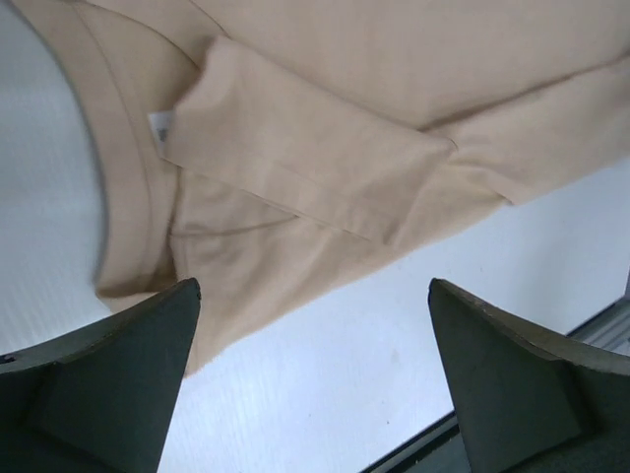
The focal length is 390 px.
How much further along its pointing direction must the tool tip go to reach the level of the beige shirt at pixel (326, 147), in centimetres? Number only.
13.1
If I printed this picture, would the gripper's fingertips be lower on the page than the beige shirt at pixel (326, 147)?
yes
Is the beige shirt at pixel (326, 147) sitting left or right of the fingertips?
right
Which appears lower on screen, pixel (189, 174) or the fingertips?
the fingertips
